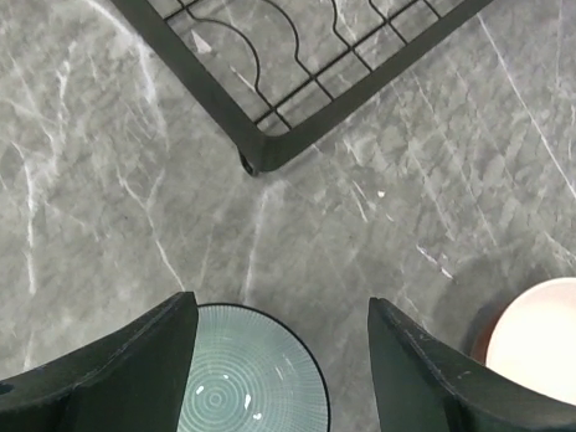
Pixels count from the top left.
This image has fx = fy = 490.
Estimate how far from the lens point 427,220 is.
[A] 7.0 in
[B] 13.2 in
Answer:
[B] 13.2 in
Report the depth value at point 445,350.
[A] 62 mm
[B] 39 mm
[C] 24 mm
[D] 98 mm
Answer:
[D] 98 mm
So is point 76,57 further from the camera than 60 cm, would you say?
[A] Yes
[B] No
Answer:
[B] No
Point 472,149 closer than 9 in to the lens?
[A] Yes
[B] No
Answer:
[B] No
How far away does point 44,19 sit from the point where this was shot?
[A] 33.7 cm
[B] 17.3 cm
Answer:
[A] 33.7 cm
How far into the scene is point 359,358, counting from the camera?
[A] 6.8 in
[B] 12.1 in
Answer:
[B] 12.1 in
